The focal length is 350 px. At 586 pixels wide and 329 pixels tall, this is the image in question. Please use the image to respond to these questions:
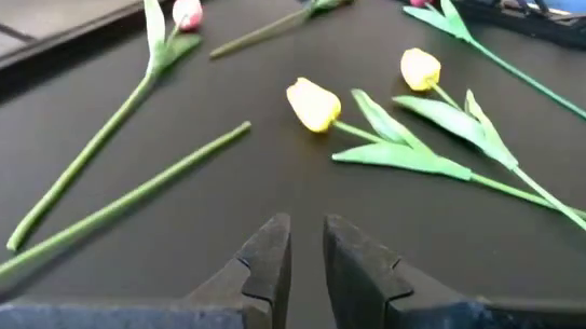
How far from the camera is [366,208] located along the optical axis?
23.6 centimetres

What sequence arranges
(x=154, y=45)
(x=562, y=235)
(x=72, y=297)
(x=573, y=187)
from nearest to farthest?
(x=72, y=297) → (x=562, y=235) → (x=573, y=187) → (x=154, y=45)

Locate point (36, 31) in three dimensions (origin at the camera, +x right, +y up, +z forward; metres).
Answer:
(-1.566, 0.810, 2.061)

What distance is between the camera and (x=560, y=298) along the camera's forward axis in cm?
20.6

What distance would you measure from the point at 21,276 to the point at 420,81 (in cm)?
35.2

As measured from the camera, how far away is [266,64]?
36.4 centimetres

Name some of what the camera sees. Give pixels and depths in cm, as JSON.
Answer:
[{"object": "yellow tulips", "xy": [313, 105], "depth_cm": 27.5}]

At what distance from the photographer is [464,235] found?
9.10 inches

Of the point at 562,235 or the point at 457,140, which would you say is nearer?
the point at 562,235

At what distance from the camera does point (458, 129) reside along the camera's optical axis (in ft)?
1.00

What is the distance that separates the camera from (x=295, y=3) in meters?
0.50

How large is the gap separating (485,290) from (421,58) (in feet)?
0.78

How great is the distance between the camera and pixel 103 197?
211 millimetres

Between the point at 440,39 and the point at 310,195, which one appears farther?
the point at 440,39

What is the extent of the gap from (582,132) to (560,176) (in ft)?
0.31

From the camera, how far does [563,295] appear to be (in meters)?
0.21

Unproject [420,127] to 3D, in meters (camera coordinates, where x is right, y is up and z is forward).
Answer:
(0.113, 0.033, 0.317)

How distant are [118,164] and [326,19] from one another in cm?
34.8
